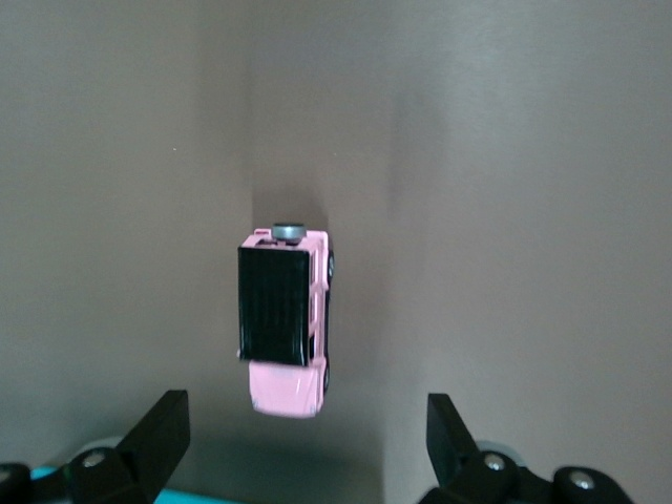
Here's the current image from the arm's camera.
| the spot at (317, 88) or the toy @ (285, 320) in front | The toy @ (285, 320) |
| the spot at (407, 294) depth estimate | 8.9 inches |
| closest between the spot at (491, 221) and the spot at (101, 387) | The spot at (491, 221) |
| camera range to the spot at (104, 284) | 9.8 inches |
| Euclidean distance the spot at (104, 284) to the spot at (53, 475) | 6.4 inches |
